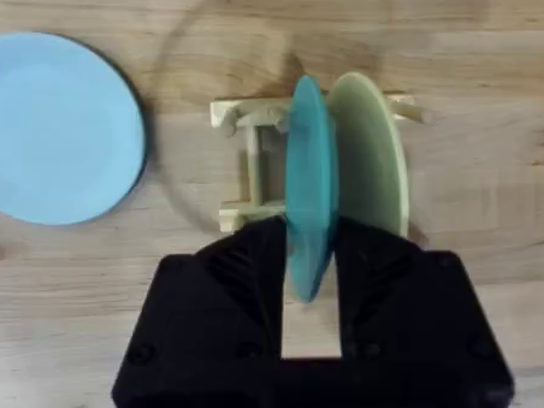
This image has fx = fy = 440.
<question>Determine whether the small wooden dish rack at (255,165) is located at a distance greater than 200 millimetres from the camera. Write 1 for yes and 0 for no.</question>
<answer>1</answer>
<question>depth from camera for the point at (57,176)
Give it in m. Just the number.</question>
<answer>0.283</answer>
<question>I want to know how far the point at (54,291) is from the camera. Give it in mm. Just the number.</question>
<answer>313</answer>
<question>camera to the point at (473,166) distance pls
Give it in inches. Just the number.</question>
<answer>11.7</answer>
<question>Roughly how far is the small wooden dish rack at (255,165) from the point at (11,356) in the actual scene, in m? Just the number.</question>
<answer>0.220</answer>
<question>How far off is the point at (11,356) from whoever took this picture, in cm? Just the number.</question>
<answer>32.5</answer>
